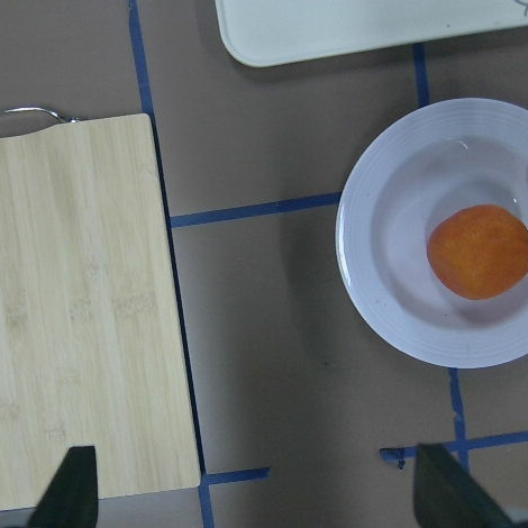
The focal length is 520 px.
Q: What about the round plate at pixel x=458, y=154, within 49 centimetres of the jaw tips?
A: Yes.
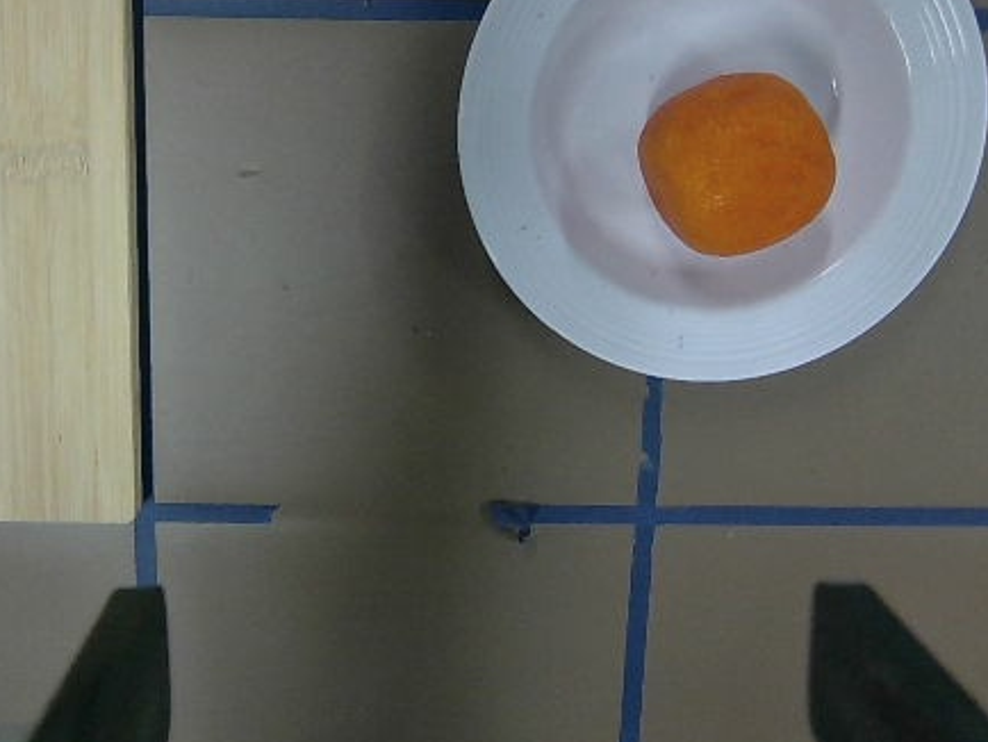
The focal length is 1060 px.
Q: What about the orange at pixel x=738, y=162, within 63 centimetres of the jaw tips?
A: Yes.
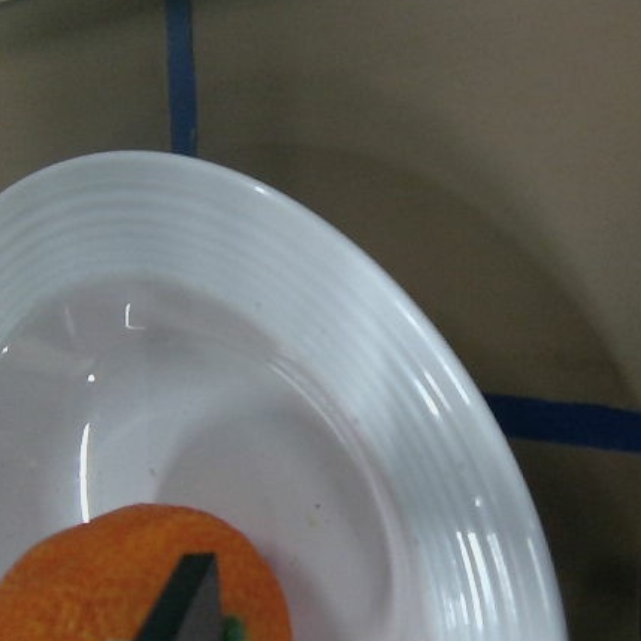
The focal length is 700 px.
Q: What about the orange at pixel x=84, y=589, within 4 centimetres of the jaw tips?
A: No.
